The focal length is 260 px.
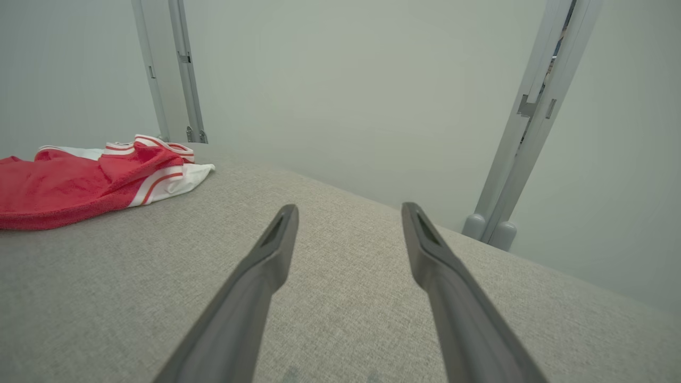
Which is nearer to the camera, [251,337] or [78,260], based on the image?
[251,337]

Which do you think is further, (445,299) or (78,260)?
(78,260)

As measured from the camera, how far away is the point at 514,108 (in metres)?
0.454

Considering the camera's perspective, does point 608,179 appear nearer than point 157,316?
No

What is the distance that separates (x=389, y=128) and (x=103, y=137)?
736mm

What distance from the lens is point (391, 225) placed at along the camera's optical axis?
27.6 cm

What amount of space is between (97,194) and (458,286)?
0.338m

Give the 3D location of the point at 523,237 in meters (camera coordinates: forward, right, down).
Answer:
(0.529, 0.378, 0.097)

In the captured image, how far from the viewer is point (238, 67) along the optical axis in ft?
2.348

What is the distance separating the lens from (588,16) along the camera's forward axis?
361mm

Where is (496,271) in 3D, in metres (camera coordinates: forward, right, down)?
(0.222, 0.135, 0.070)

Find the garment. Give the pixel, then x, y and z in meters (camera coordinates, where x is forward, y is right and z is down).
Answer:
(91, 180), at (0.268, -0.263, -0.010)

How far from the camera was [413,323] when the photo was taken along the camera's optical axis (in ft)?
0.590

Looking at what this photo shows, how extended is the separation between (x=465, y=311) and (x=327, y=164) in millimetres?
639

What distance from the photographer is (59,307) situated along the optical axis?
16.6 centimetres

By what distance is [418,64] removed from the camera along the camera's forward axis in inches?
19.75

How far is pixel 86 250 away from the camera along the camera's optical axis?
0.707 feet

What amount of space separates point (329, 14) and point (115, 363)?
629mm
